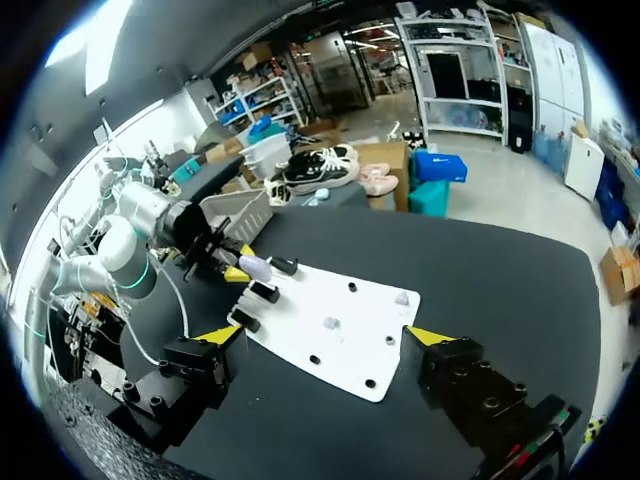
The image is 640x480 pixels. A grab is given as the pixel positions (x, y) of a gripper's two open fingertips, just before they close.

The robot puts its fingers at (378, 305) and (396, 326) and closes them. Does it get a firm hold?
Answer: No

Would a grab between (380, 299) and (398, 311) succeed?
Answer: No

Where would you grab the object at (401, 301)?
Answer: [[392, 299], [412, 314]]

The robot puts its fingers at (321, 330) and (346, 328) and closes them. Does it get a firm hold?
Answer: Yes

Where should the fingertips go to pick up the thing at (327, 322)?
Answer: [[322, 327], [346, 327]]

